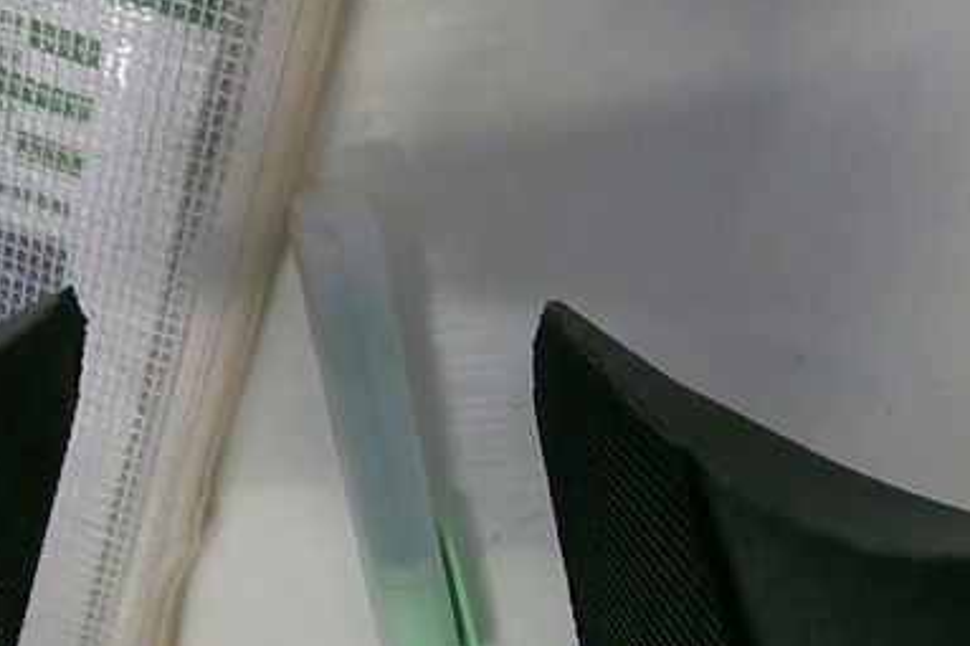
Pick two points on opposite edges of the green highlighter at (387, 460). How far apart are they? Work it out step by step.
Actual size ≈ 1.6 cm
Endpoints: (342, 471), (421, 453)
Size in pixels = √((421 − 342)² + (471 − 453)²) = 81 px
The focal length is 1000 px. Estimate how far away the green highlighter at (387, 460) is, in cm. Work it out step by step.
Depth = focal length × actual size / size in pixels = 1000 × 1.6 / 81 = 19.8 cm
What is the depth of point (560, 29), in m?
0.169
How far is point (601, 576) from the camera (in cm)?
11.1
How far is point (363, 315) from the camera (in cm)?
17.9
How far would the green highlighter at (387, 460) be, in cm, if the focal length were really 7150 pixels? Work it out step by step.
Depth = focal length × actual size / size in pixels = 7150 × 1.6 / 81 = 141.2 cm
